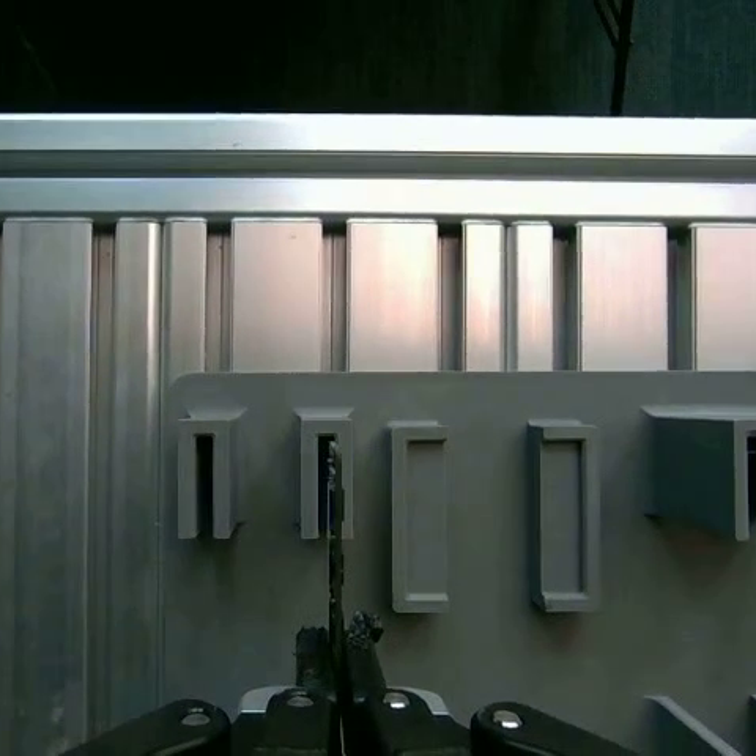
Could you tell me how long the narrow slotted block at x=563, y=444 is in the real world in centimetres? 5.9 cm
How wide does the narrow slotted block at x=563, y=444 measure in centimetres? 2.0 cm
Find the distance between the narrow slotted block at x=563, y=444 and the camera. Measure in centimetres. 19.7 cm
